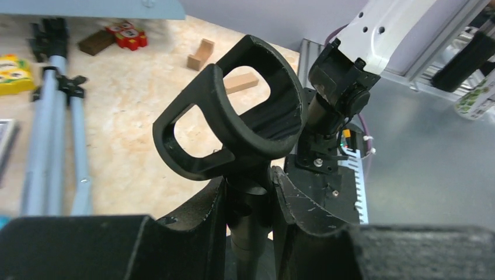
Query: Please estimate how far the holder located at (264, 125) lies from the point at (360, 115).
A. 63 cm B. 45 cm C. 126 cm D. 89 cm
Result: B
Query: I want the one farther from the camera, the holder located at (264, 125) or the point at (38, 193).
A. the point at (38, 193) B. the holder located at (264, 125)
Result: A
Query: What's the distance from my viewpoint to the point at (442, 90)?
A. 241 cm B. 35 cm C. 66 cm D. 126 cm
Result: C
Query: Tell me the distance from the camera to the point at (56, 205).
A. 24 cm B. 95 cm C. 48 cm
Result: A
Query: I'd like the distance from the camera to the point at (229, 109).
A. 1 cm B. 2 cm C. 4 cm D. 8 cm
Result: D
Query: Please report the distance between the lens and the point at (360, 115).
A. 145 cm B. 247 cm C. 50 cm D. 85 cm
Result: C
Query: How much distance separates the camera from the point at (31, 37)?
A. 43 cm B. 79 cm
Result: A
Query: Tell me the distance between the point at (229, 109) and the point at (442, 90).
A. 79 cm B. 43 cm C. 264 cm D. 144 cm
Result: A
